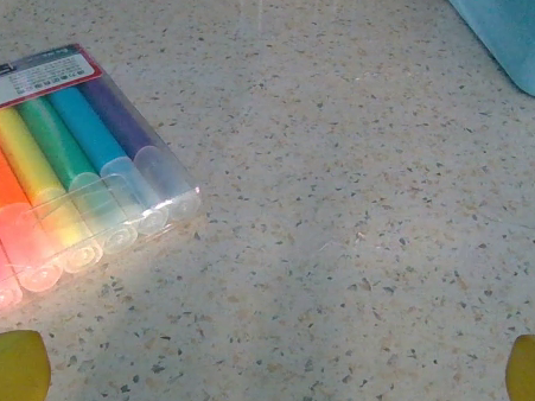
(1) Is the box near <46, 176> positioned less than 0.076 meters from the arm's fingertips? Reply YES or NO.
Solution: NO.
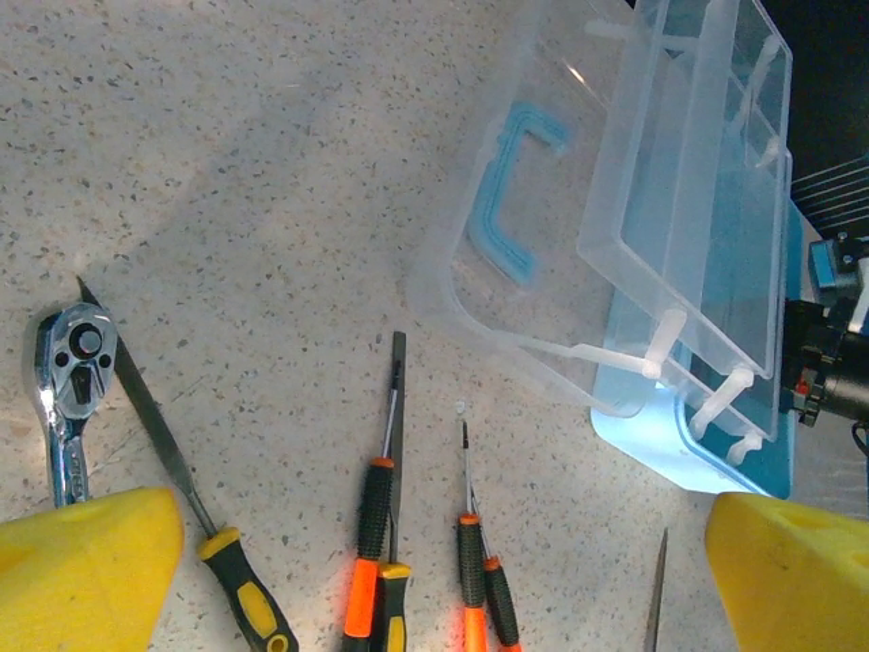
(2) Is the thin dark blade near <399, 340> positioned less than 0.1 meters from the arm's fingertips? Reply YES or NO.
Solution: NO.
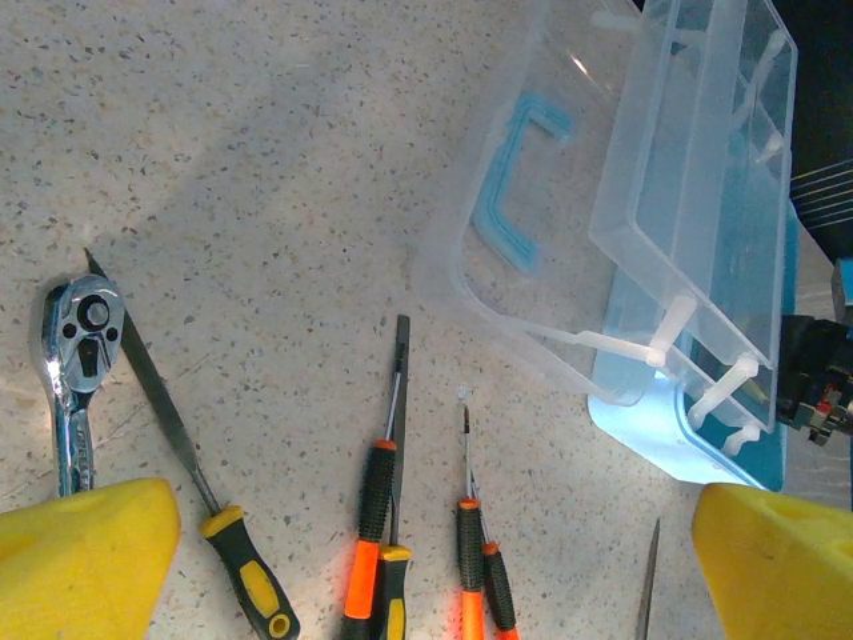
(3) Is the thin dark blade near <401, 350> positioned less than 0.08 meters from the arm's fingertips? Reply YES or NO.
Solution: NO.
